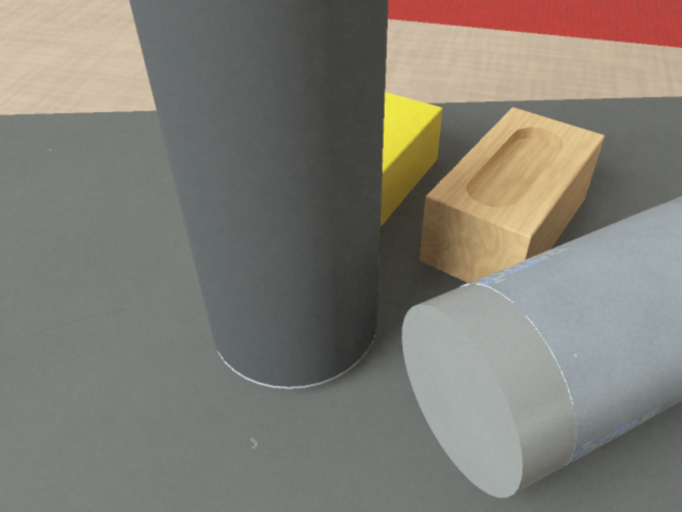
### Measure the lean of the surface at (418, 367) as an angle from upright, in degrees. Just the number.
0

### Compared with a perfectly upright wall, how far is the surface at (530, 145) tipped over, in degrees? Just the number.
90

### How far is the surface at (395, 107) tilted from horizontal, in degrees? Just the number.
0

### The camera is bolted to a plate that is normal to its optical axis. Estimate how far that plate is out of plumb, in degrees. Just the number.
44

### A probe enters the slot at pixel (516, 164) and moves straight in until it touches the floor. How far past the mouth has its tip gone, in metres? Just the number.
0.005

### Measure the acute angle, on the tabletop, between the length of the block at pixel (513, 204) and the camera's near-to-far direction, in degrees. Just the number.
36

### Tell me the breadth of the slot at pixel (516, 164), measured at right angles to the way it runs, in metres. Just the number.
0.018

